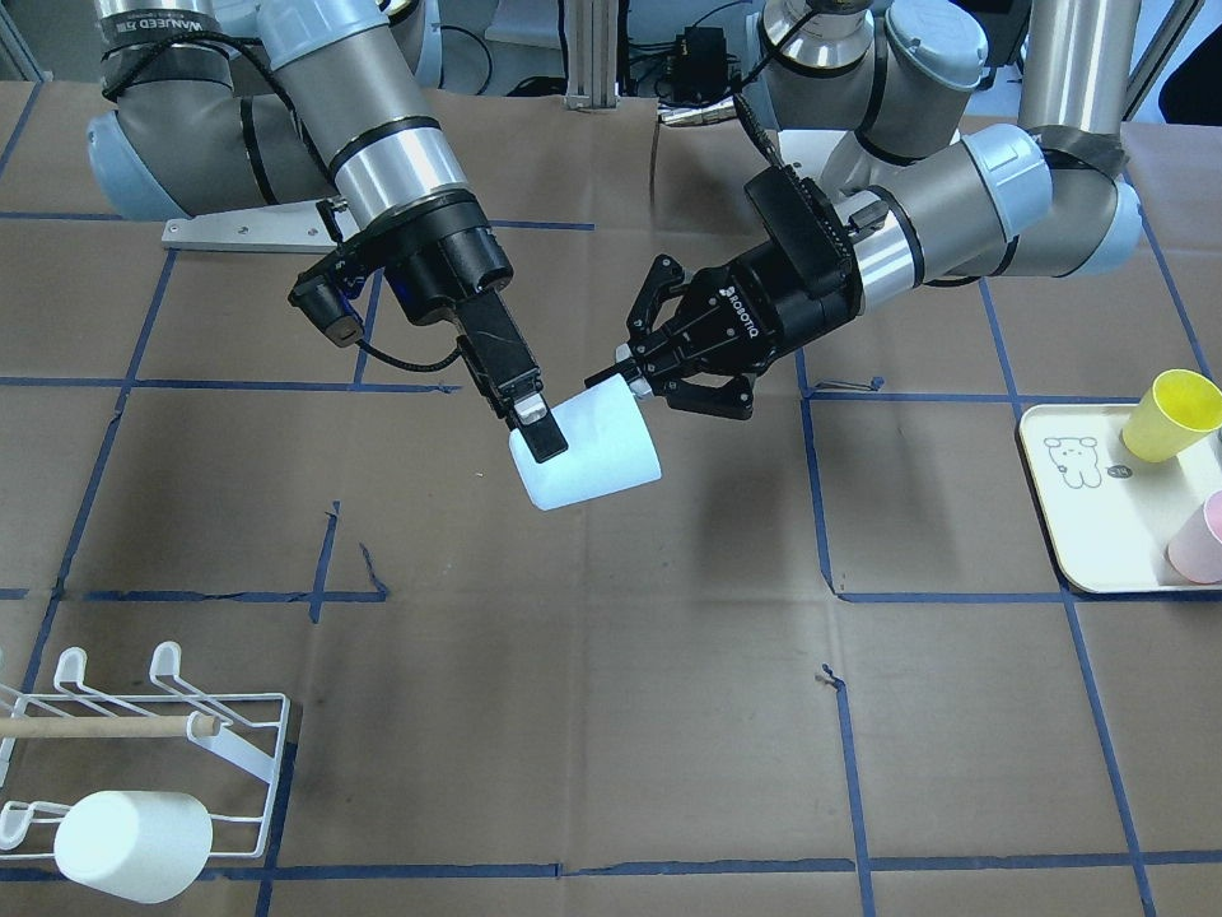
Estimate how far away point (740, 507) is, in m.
0.91
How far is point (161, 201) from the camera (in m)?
0.62
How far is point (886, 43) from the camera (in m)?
0.94
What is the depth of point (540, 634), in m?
0.83
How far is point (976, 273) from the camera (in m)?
0.71
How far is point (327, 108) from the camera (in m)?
0.53
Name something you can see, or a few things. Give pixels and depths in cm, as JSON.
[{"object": "cream white ikea cup", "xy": [139, 845], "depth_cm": 58.9}, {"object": "cream serving tray", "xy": [1114, 515], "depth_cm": 92.3}, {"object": "yellow ikea cup", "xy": [1179, 408], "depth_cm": 94.4}, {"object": "white cup drying rack", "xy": [65, 741], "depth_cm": 76.7}]
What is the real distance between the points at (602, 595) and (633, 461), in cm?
31.8
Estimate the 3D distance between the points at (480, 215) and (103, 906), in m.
0.62
